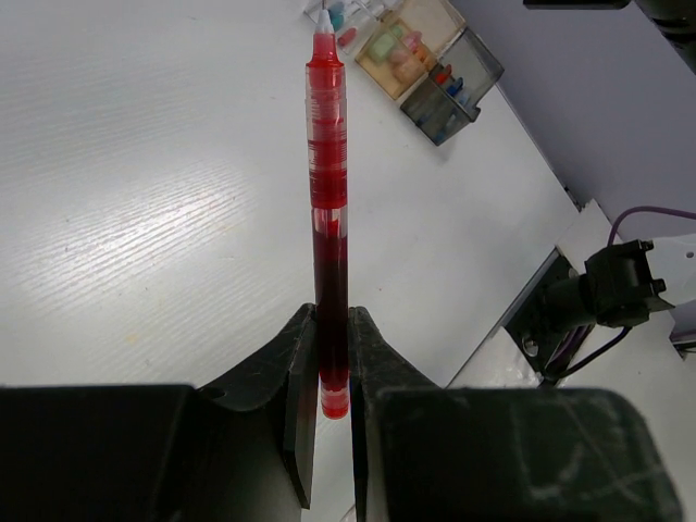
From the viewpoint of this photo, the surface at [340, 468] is 0.35 m away.
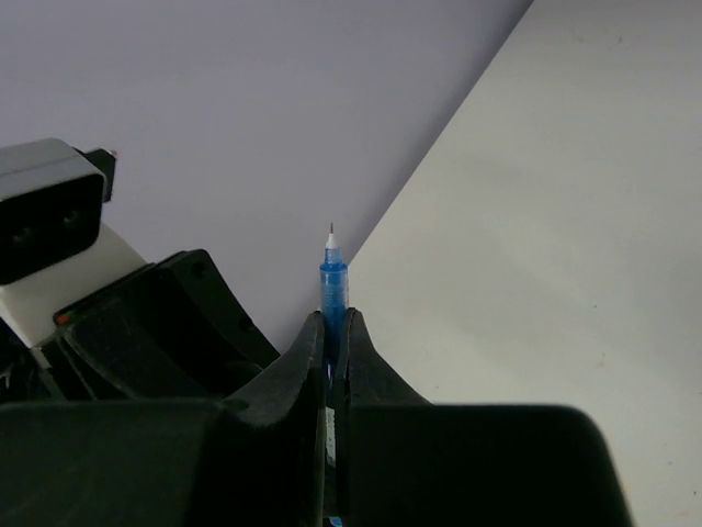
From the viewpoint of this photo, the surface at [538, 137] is 0.47 m away.
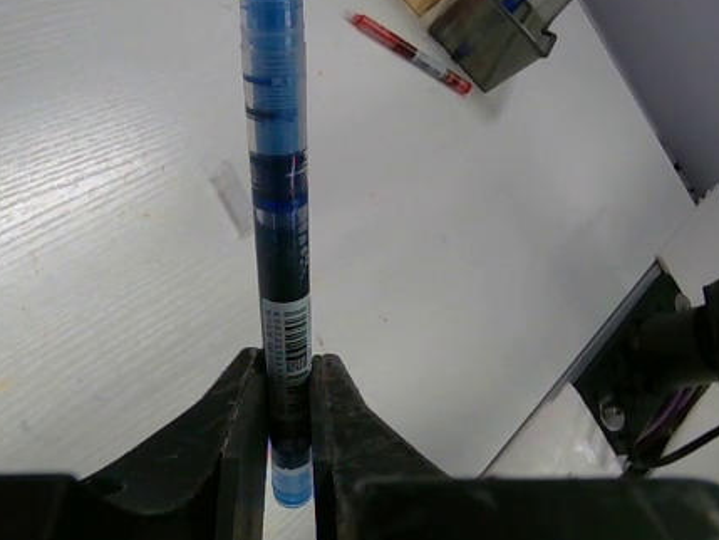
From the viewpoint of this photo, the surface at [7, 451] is 0.28 m away.
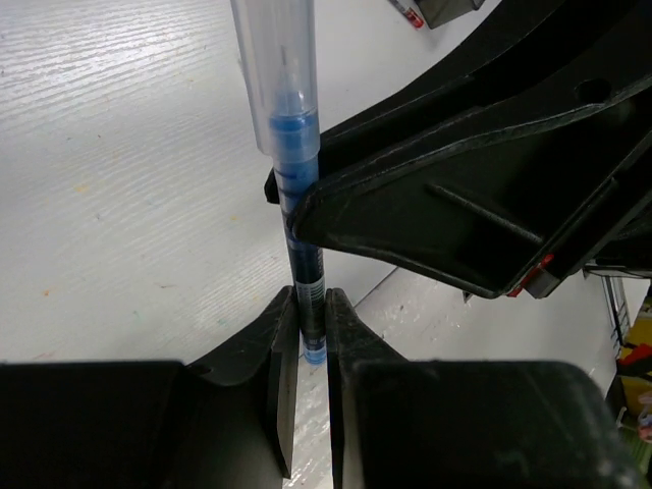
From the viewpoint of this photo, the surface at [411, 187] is 0.10 m away.
